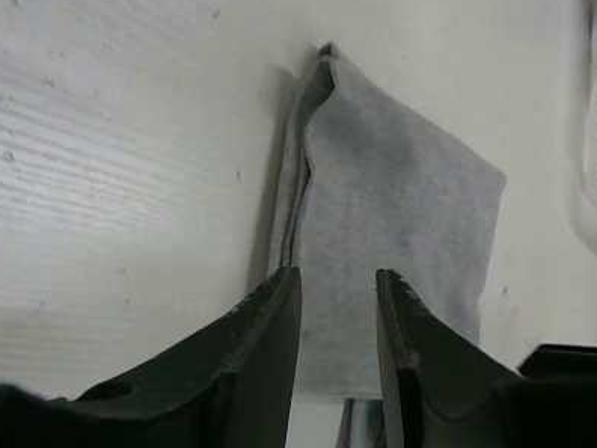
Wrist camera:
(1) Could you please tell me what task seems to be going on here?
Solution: Possibly folding or picking up a cloth
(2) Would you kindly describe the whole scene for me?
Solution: A folded grey cloth lies on a pale surface with a faint wood-like grain. Two dark gripper fingers reach in from the bottom of the view, over the lower part of the cloth. Part of a whitish object shows at the right edge.
(3) Which is nearer to the camera, would you say: point (584, 24) or point (531, 11)?
Solution: Point (531, 11) is closer to the camera.
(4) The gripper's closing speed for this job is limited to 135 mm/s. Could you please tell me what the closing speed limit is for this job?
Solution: The gripper's closing speed is limited to 135 mm/s.
(5) which of point (45, 207) and the point at (395, 208) does the camera see from farther away
Solution: The point at (395, 208) is further.
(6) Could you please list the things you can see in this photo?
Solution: I can see a folded grey cloth, a pale wooden-looking surface, dark gripper fingers, and part of a whitish object at the right edge.
(7) Checking: how far is point (548, 162) from my camera right now? Round it.
Solution: It's 56 centimeters away.
